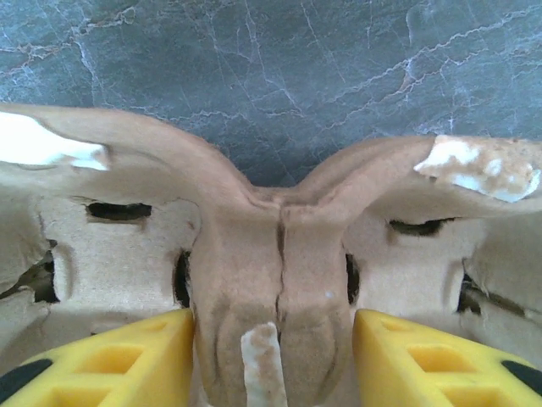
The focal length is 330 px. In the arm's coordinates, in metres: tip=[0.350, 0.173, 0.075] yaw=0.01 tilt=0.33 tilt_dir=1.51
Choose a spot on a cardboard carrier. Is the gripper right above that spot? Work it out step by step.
Cardboard carrier: pixel (130, 224)
Where the gripper would land: (275, 325)
Offset right in the picture ~ -0.044 m
Offset up in the picture ~ 0.027 m
Picture right, in the arm's axes = (cos(yaw), sin(yaw)) = (cos(0.01), sin(0.01)) = (1.000, 0.010)
Picture up, in the arm's axes = (-sin(yaw), cos(yaw)) = (-0.010, 1.000)
Move = offset right * picture right + offset up * picture up = -0.044 * (1.000, 0.010) + 0.027 * (-0.010, 1.000) = (-0.044, 0.027) m
Goal = tip + move = (0.350, 0.173) + (-0.044, 0.027) = (0.306, 0.200) m
Distance to move = sqrt((-0.044)**2 + 0.027**2) = 0.052 m
Lined up (within 0.02 m)? 0.052 >= 0.02, so no
